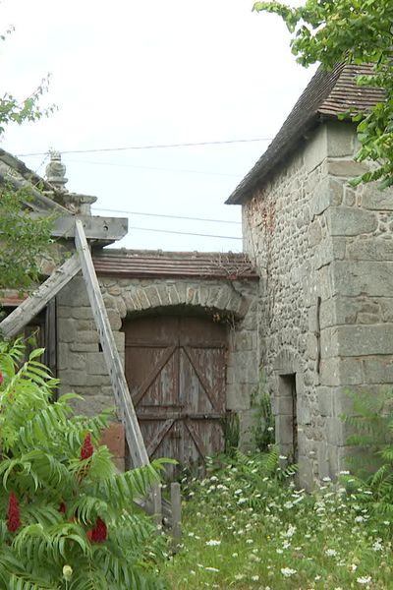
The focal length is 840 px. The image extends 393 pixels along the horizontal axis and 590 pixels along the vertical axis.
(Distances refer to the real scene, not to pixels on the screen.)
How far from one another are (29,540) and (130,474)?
2.32 feet

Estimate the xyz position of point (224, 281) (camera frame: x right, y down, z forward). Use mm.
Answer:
(395, -187, 11844)

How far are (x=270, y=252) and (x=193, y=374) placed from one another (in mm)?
2113

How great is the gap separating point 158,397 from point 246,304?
1825mm

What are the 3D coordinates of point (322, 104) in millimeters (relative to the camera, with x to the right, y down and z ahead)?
(1381, -2080, 9180)

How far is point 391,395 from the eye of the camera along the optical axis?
895 cm

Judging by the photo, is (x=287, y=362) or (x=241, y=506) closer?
(x=241, y=506)

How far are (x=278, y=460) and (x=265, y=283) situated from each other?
2514 mm

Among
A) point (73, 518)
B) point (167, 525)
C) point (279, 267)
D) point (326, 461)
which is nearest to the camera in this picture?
point (73, 518)

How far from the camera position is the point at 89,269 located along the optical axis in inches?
361

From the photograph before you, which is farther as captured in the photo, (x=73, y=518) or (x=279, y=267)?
(x=279, y=267)

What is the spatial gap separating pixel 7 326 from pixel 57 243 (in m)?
1.72

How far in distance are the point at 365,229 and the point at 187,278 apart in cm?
311

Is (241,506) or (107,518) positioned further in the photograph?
(241,506)

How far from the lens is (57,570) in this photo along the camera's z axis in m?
4.12

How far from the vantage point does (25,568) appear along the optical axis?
13.2 ft

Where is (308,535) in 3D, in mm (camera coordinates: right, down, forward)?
(943, 2014, 7035)

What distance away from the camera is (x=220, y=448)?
1207 cm

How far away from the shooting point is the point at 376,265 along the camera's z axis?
9234 mm

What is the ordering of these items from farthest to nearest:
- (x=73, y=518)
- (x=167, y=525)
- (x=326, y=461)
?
(x=326, y=461) > (x=167, y=525) > (x=73, y=518)

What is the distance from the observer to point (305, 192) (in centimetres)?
1018

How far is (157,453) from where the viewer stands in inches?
468

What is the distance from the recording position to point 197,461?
12.0 m
